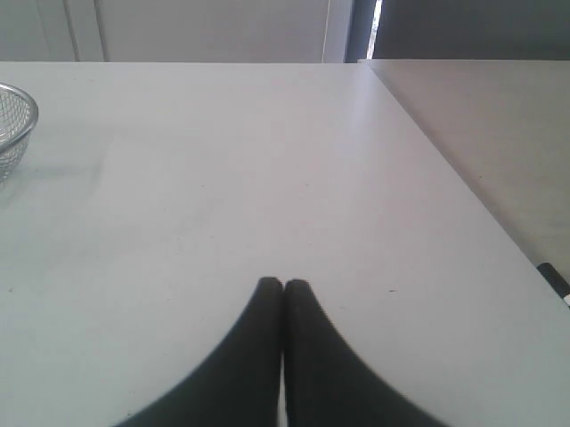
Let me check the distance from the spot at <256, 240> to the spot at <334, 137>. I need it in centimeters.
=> Approx. 20.6cm
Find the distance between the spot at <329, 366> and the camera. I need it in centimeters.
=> Approx. 7.2cm
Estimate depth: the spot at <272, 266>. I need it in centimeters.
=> Approx. 35.3cm
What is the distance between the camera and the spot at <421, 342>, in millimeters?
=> Approx. 301mm
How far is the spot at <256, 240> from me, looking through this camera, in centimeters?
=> Approx. 37.8cm
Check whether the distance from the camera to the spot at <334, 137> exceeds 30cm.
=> Yes
